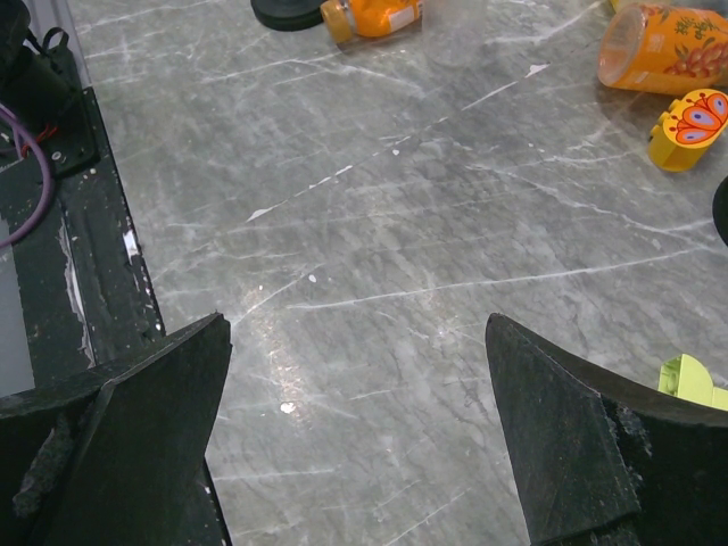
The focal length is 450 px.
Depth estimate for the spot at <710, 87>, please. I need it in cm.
36.8 cm
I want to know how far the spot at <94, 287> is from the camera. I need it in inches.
16.1 in
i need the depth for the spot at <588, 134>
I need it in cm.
39.4 cm
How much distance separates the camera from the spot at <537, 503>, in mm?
102 mm
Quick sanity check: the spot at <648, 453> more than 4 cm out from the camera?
yep
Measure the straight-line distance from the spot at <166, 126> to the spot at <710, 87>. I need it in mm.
514 mm
